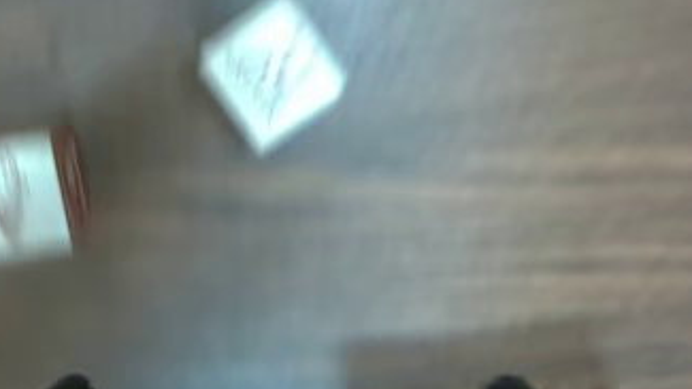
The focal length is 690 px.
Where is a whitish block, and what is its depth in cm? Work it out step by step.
Pixel: (271, 71)
Endpoints: (237, 22), (309, 122)
Apparent size = sqrt((309 - 237)**2 + (122 - 22)**2) = 123 px
Real size ~ 3.3 cm
Distance from the camera = focal length * real size / apparent size = 690 * 3.3 / 123 = 18.5 cm
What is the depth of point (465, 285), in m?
0.231
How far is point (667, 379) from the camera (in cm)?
24.2
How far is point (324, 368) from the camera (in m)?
0.232
